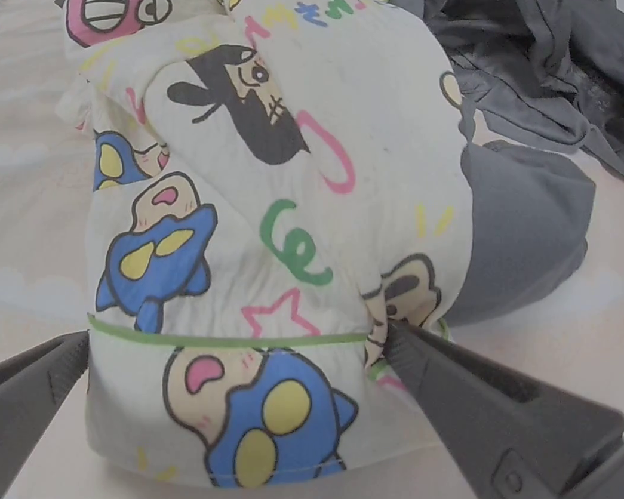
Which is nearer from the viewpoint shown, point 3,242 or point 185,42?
point 185,42

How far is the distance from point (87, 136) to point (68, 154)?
0.015 metres

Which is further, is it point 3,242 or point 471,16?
point 471,16

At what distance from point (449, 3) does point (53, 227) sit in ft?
0.836

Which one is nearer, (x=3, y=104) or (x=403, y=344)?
(x=403, y=344)

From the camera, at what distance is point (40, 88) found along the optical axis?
0.148 metres

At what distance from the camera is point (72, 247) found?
10.2 centimetres

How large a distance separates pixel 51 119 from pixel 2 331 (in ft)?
0.441

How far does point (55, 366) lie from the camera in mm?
63

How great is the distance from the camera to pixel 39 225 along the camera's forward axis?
0.104m

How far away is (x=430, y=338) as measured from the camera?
0.089 meters

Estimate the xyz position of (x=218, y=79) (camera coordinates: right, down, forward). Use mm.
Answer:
(-25, -47, 75)

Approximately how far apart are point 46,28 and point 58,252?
0.323m

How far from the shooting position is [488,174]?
9.9 centimetres

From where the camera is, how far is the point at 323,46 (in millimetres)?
79

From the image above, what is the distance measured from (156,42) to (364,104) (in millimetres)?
66

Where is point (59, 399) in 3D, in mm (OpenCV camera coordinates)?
(-66, 47, 66)

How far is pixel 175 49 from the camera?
72 mm

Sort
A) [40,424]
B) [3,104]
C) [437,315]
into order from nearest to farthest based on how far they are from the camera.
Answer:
[40,424] < [437,315] < [3,104]

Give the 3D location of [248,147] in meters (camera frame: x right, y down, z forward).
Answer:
(-0.016, -0.026, 0.076)

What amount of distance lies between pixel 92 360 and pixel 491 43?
255 millimetres

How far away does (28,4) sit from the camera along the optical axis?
0.247m

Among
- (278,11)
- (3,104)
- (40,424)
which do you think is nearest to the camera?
(40,424)
